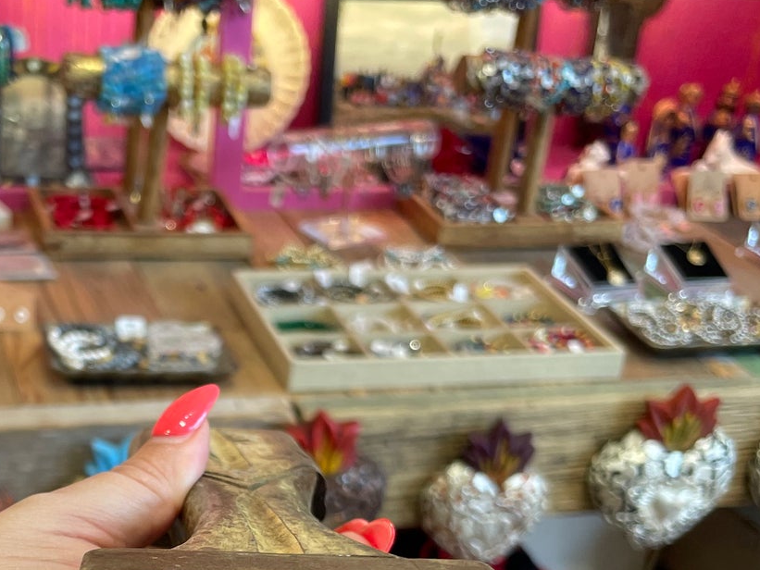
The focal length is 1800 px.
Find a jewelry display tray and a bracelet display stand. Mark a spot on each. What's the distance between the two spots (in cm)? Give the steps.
Jewelry display tray: pixel (429, 323), depth: about 172.3 cm
Bracelet display stand: pixel (145, 180), depth: about 185.5 cm
Gap across the image: about 31.7 cm
Depth gap = 185.5 - 172.3 = 13.2 cm
Total distance = sqrt(gap across the image^2 + depth gap^2) = sqrt(31.7^2 + 13.2^2) = 34.3 cm
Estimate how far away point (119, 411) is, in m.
1.549
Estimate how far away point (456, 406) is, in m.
1.610
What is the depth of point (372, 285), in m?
1.774
